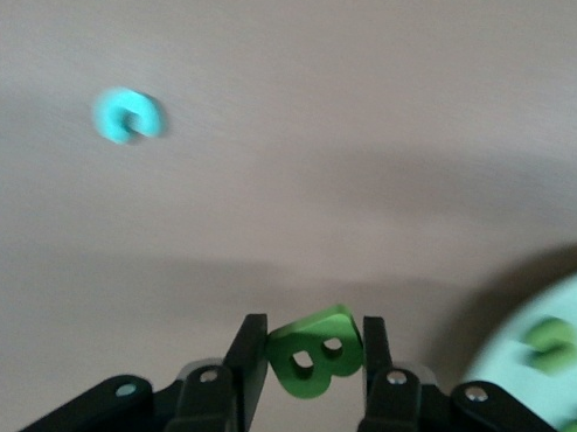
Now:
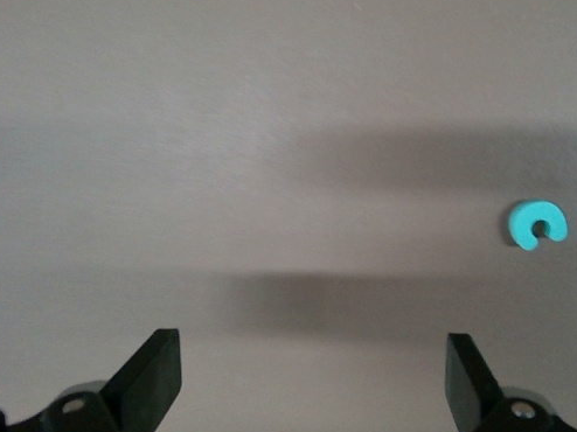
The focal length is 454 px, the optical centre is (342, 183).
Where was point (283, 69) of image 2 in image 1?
out of view
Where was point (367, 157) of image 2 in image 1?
[0, 48]
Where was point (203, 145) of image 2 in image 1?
out of view
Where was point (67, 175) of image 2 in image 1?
out of view
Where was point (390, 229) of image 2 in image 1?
[25, 129]
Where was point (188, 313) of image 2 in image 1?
out of view
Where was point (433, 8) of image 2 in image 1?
out of view
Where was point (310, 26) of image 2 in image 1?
out of view
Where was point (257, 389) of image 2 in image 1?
out of view
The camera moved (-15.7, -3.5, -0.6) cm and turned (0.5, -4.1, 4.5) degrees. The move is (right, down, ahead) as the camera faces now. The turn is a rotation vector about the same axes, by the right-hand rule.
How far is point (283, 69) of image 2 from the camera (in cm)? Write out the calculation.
In image 1: out of view, so can't triangulate
Depth ≈ 21.8 cm
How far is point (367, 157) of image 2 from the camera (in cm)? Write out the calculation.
In image 1: (0, 48)
Lens distortion: small
Without the rotation = (0, 48) rotated by (-0.5, 4.1, -4.5) degrees = (40, 83)
Disparity in x = 40 − 367 = -327 px
Pixels from centre = 40 − 342 = -302 px
Depth = (focal length × move right − pixels from centre × move ahead) / disparity = (454 × (-15.7) − (-302) × (-0.6)) / (-327) = (-7127.8 − 181.2) / (-327) = -7309 / (-327) = 22.4 cm
